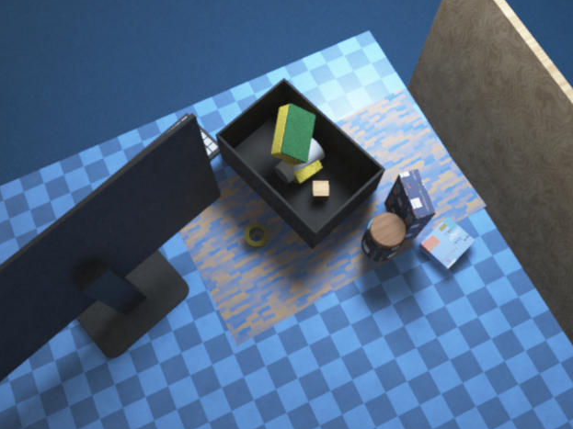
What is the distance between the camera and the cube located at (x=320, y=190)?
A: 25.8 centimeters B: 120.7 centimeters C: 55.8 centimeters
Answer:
B
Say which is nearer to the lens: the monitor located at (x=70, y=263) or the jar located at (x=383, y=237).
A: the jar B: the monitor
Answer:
B
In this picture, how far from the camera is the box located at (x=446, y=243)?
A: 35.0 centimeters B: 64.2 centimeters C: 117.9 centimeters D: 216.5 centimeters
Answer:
C
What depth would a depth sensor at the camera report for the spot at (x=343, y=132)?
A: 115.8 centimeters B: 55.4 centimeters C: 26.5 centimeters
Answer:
A
